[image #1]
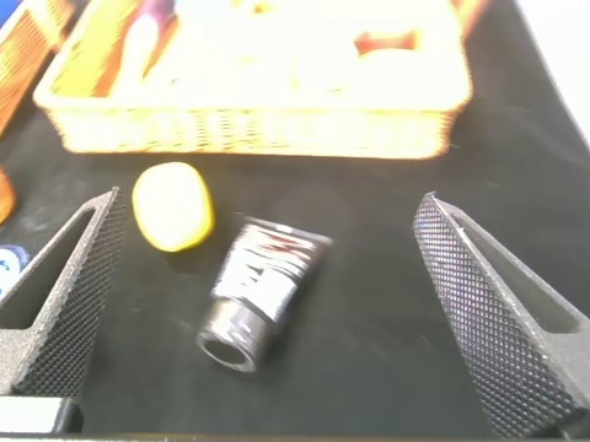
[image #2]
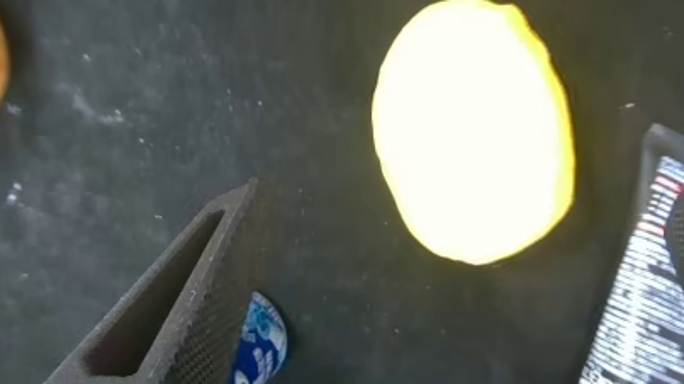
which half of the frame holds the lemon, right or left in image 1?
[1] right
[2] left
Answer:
2
